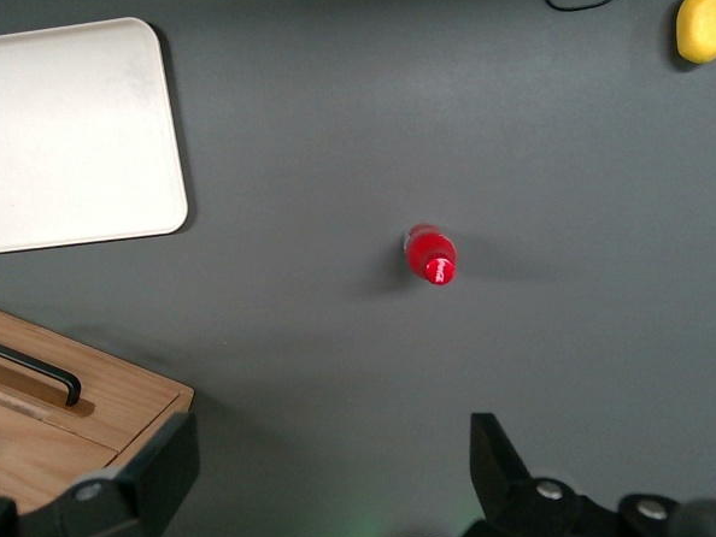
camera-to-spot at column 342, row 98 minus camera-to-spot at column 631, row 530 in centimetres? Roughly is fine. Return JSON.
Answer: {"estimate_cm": 49}
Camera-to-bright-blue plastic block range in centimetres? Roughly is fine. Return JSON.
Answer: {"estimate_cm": null}
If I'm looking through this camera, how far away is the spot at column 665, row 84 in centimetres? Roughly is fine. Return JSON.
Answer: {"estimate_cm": 56}
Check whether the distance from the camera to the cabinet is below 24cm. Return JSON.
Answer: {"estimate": false}
